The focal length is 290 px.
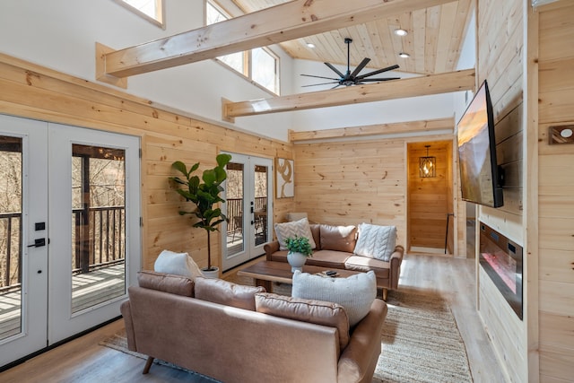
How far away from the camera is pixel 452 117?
5836 millimetres

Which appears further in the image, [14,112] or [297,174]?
[297,174]

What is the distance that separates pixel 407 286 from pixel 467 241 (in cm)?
250

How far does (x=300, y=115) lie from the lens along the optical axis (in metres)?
7.22

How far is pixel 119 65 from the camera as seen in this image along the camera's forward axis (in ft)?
9.64

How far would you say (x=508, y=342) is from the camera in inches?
83.3

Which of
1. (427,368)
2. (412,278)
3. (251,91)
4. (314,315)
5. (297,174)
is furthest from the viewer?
(297,174)

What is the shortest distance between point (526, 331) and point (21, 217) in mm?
3752

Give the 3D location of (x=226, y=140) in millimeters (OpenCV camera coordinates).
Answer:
(-1044, -882, 4984)

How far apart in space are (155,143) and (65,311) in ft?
6.61

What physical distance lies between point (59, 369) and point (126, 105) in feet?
8.50

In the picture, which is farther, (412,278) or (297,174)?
(297,174)

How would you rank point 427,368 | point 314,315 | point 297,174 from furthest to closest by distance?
point 297,174, point 427,368, point 314,315

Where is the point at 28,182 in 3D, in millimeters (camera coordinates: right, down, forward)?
(-2184, -76, 2439)

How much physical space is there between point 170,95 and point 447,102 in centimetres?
529

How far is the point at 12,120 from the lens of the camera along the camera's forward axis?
7.73 feet

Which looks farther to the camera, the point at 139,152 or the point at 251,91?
the point at 251,91

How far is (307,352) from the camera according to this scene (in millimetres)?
1611

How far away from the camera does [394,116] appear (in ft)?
20.7

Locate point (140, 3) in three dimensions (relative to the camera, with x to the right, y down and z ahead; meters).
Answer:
(-1.77, -2.27, 3.48)

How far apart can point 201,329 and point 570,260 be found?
2.28 m

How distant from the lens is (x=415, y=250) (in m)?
7.07

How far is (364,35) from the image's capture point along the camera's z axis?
181 inches
